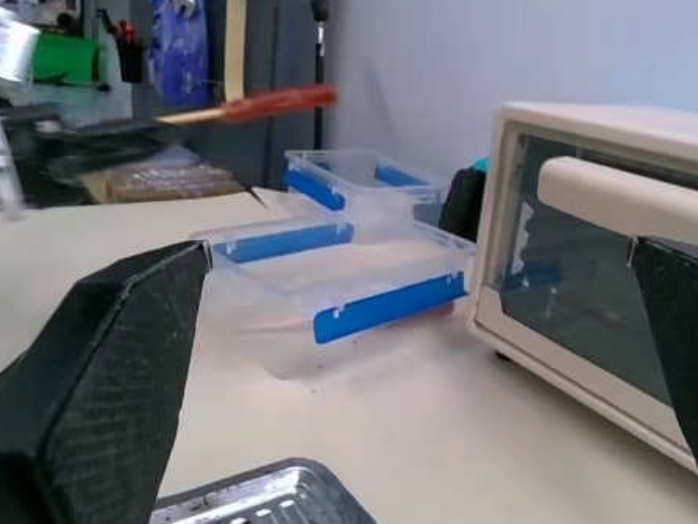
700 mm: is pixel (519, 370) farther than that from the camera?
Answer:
No.
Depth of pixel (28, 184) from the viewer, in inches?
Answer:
13.1 in or so.
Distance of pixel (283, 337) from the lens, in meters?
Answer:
0.520 m.
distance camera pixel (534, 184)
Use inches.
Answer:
Roughly 16.2 in.
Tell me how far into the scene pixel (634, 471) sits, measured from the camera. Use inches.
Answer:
Depth: 14.5 in.
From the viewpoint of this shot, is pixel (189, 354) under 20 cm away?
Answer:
Yes.
